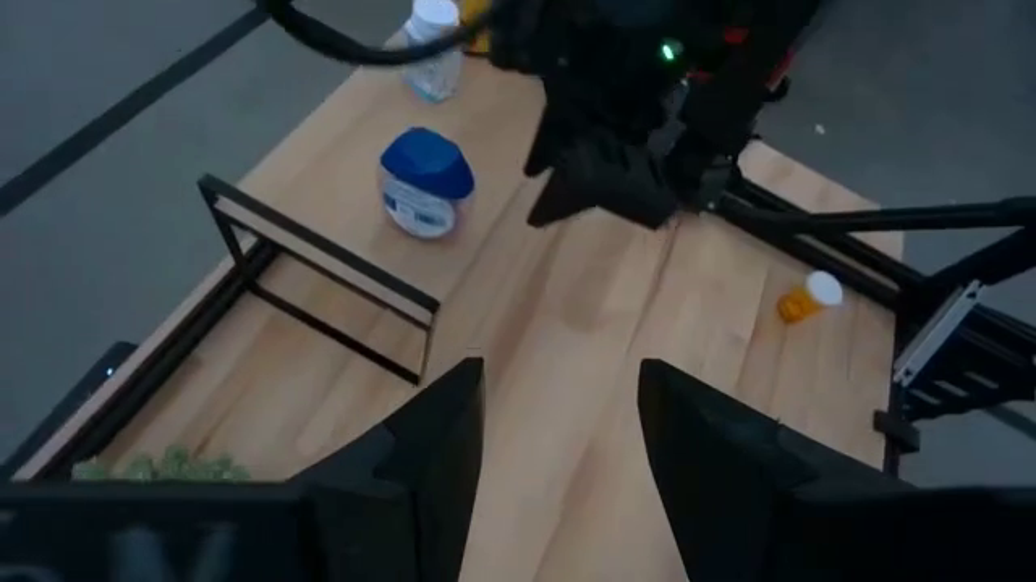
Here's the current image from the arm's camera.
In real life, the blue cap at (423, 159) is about 6.4 centimetres long.
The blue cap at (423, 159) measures 4.2 centimetres across.
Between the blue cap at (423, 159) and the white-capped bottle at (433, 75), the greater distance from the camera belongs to the white-capped bottle.
